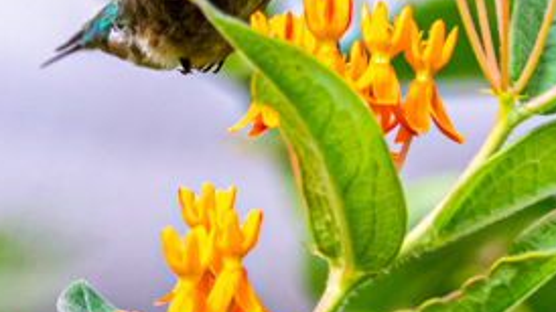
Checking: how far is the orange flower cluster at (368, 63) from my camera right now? The orange flower cluster at (368, 63) is at a depth of 0.317 metres.
